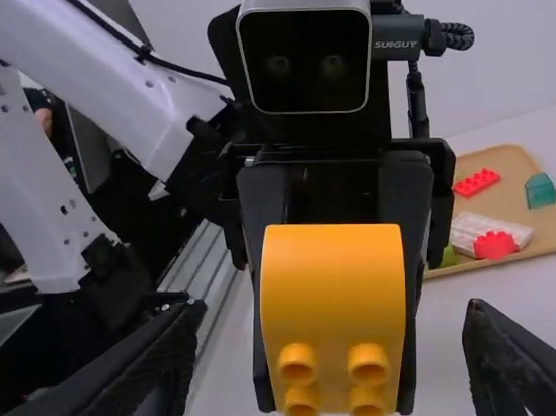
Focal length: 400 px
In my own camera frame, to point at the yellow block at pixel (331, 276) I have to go up.
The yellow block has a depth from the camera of 9 cm.
